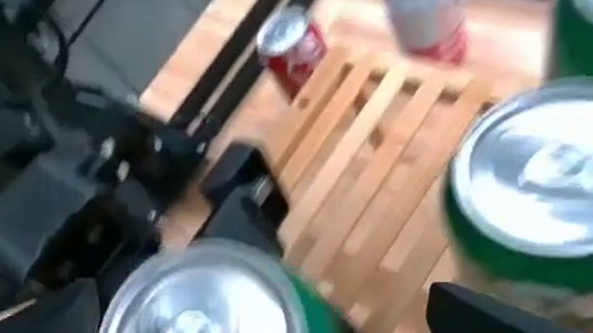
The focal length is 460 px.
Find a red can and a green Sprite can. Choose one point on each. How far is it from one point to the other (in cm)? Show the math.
Red can: pixel (290, 37), depth ~ 44.9 cm
Green Sprite can: pixel (561, 190), depth ~ 12.9 cm
Difference in the image plane ~ 17.3 cm
Depth difference = 44.9 - 12.9 = 32.0 cm
Total distance = sqrt(difference in the image plane**2 + depth difference**2) = sqrt(17.3**2 + 32.0**2) = 36.4 cm
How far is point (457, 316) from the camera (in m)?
0.095
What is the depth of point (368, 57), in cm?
33.6
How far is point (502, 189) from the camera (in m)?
0.137
